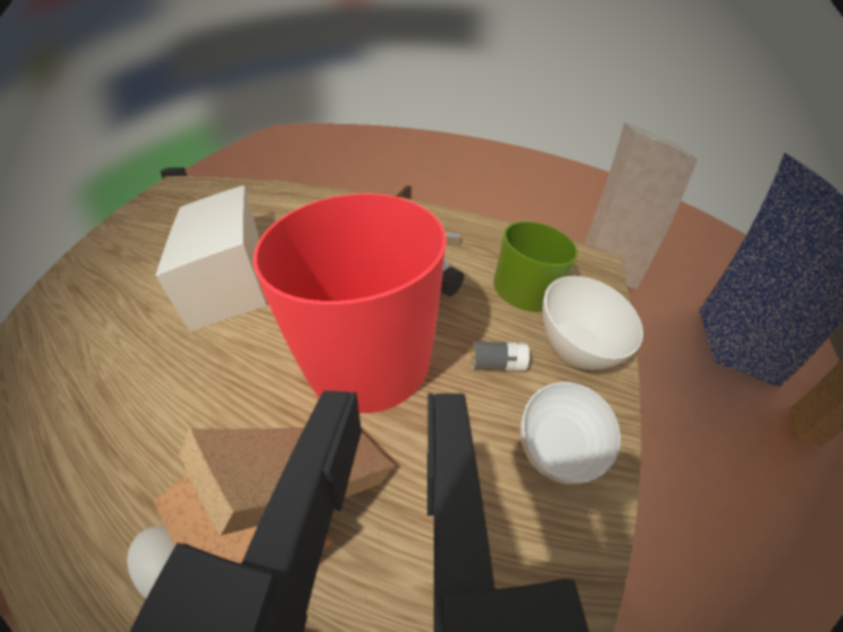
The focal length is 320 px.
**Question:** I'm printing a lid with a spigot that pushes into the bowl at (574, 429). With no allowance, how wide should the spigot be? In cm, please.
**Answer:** 8.6 centimetres

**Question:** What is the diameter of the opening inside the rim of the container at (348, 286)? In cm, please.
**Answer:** 12.5 centimetres

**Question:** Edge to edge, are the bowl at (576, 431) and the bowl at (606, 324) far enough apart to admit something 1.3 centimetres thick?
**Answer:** Yes

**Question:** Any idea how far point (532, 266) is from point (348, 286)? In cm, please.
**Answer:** 18.6 centimetres

